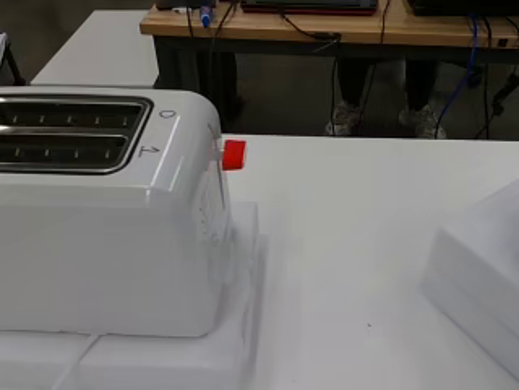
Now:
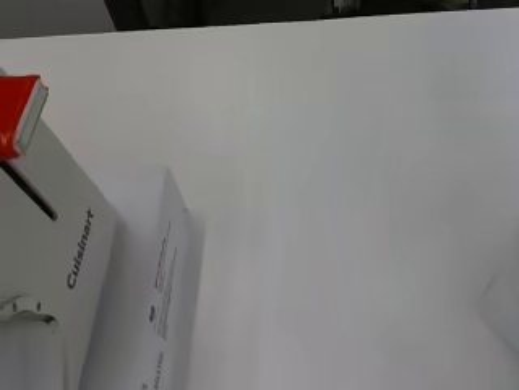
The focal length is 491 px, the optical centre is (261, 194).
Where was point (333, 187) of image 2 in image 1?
[341, 228]
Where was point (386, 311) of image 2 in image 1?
[370, 289]
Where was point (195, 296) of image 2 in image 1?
[263, 277]
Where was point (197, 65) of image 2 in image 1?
[258, 157]
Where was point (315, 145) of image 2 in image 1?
[330, 205]
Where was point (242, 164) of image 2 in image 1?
[288, 212]
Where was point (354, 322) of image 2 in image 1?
[352, 294]
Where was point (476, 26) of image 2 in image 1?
[424, 150]
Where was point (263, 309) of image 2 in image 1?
[302, 285]
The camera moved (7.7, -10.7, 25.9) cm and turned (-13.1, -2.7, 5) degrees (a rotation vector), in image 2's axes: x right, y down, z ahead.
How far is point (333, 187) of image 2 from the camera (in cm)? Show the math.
In image 1: (341, 228)
Lens distortion: small
With the camera's turn undone = (341, 228) rotated by (13.1, 2.7, -5) degrees = (364, 107)
Disparity in y = 107 - 187 = -80 px
Pixels from centre = 107 - 194 = -87 px
Depth = (focal length * move down - pixels from centre * move ahead) / disparity = (491 * (-10.7) - (-87) * 25.9) / (-80) = (-5253.7 - (-2253.3)) / (-80) = -3000.4 / (-80) = 37.5 cm
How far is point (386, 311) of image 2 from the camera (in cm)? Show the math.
In image 1: (370, 289)
Lens distortion: small
With the camera's turn undone = (370, 289) rotated by (13.1, 2.7, -5) degrees = (396, 165)
Disparity in y = 165 - 311 = -146 px
Pixels from centre = 165 - 194 = -29 px
Depth = (focal length * move down - pixels from centre * move ahead) / disparity = (491 * (-10.7) - (-29) * 25.9) / (-146) = (-5253.7 - (-751.1)) / (-146) = -4502.6 / (-146) = 30.8 cm
